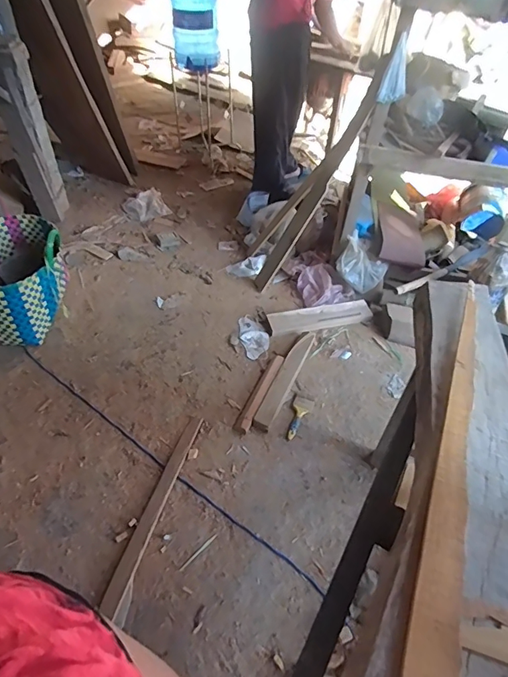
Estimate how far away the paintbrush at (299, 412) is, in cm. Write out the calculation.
Edge pixels: (305, 397), (287, 440)
Actual size across the view ≈ 16.7 cm
Size in the image = √((305 - 287)² + (440 - 397)²) = 47 px
Focal length ≈ 450 px
Depth = focal length × actual size / size in the image = 450 × 16.7 / 47 = 159.9 cm
